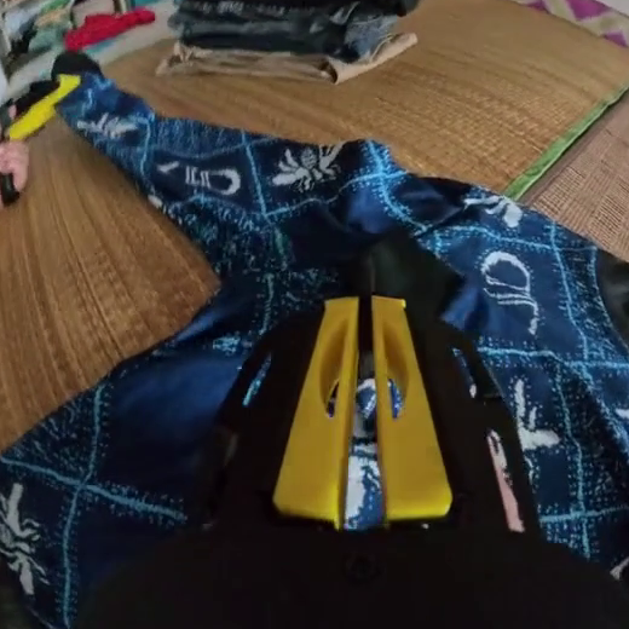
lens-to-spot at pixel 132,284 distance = 12.6 inches
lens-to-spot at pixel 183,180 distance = 15.0 inches
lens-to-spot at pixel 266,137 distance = 16.2 inches
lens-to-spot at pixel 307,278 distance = 11.5 inches
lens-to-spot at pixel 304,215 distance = 13.1 inches
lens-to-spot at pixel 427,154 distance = 15.7 inches
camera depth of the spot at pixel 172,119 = 18.4 inches
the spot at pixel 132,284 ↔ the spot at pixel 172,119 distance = 12.2 inches
